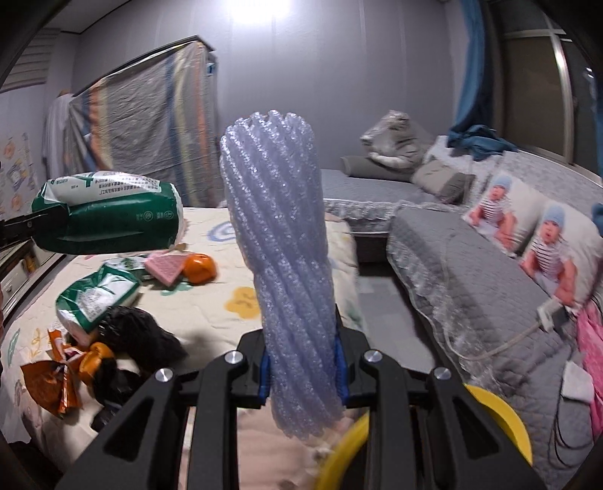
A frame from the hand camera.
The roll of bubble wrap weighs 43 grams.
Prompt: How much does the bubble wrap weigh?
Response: The bubble wrap weighs 43 grams.

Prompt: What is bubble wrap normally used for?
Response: It is normally used to cushion and protect fragile items during packing or shipping.

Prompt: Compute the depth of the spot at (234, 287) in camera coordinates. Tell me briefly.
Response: Looks like 352 mm.

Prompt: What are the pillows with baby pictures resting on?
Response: The pillows with baby pictures are resting on the grey sofa.

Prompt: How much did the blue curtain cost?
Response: I can't tell the curtain's price from the photo.

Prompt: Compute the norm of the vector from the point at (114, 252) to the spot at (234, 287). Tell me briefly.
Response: About 216 mm, straight-line.

